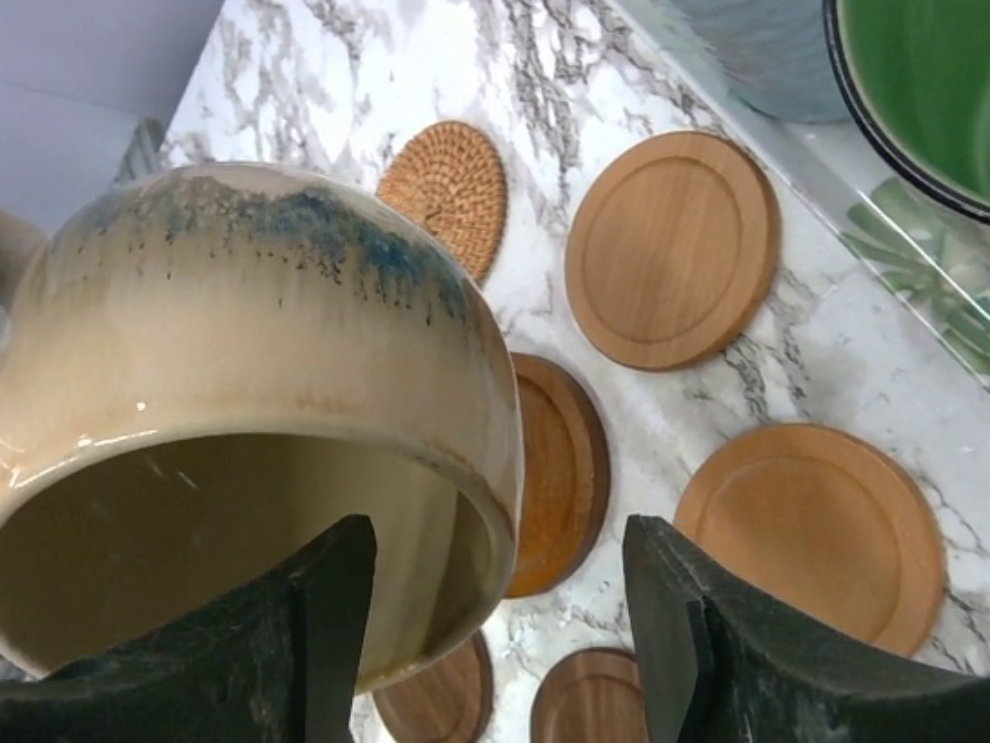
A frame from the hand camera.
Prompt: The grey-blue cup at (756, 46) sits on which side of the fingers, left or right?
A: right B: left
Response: A

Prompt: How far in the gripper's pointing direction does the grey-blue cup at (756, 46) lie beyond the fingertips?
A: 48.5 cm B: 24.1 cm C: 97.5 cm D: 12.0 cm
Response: D

